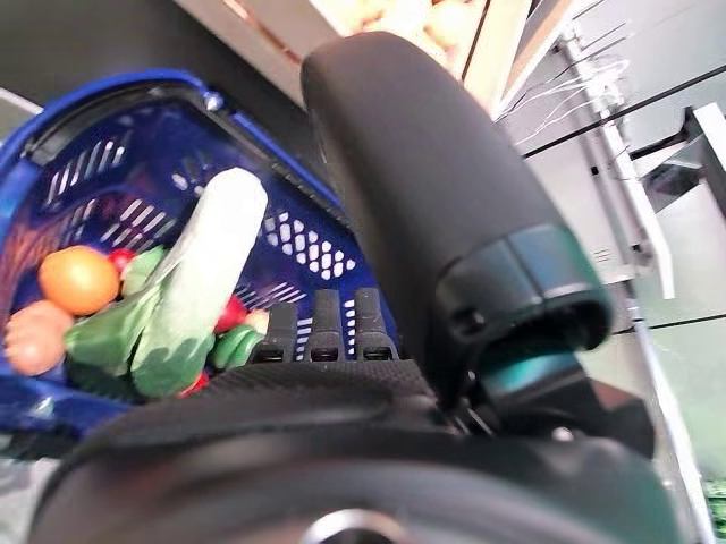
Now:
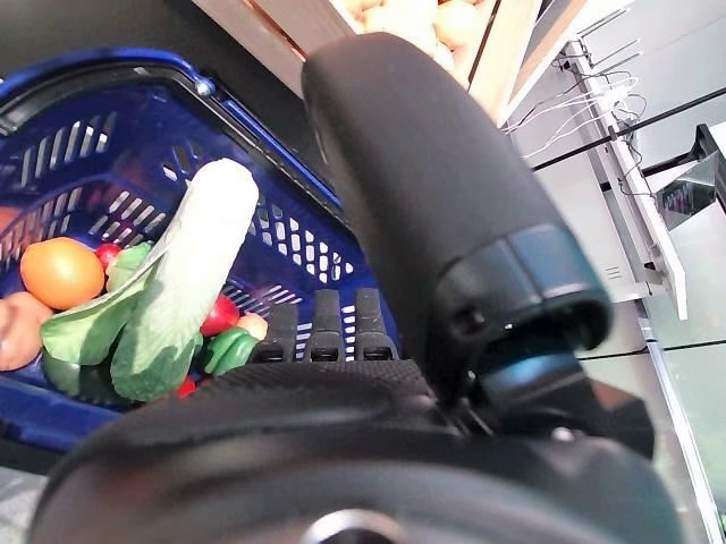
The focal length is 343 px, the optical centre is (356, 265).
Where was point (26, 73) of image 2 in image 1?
[59, 103]
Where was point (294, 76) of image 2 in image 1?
[294, 86]
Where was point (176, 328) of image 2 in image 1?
[192, 329]
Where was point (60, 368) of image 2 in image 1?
[83, 370]
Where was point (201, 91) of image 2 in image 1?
[210, 106]
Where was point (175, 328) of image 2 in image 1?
[191, 329]
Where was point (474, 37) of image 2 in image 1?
[467, 36]
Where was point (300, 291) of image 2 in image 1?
[303, 288]
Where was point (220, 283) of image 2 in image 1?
[232, 286]
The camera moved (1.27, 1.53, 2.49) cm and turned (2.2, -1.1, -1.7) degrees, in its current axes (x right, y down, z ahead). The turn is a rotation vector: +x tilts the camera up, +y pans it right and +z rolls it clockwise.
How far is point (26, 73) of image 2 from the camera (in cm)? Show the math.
Match in image 1: (59, 103)
Lens distortion: small
Without the rotation = (59, 103) rotated by (-2.2, 1.1, 1.7) degrees = (80, 113)
Shift in x = 80 - 26 = 54 px
Pixels from centre = 80 - 356 = -276 px
Depth = (focal length * move right - pixels from centre * move ahead) / shift = (343 * 1.27 - (-276) * 2.49) / 54 = (435.61 - (-687.24)) / 54 = 1122.85 / 54 = 20.8 cm
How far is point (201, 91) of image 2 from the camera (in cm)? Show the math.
Match in image 1: (210, 106)
Lens distortion: small
Without the rotation = (210, 106) rotated by (-2.2, 1.1, 1.7) degrees = (225, 119)
Shift in y = 119 - 91 = 28 px
Pixels from centre = 119 - 265 = -146 px
Depth = (focal length * move down - pixels from centre * move ahead) / shift = (343 * 1.53 - (-146) * 2.49) / 28 = (524.79 - (-363.54)) / 28 = 888.33 / 28 = 31.7 cm
